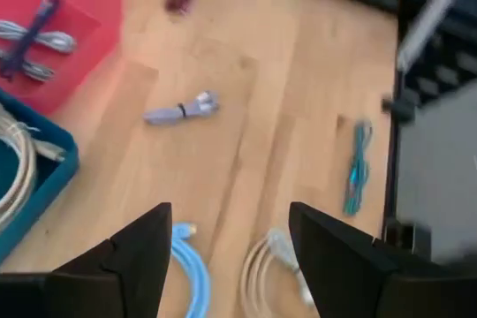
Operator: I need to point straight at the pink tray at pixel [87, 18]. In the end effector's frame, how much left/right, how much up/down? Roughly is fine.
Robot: The alignment correction needed for the pink tray at pixel [87, 18] in the gripper's frame is 18 cm left and 11 cm up.
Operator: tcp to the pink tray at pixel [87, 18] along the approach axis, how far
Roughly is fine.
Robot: The pink tray at pixel [87, 18] is 37 cm ahead.
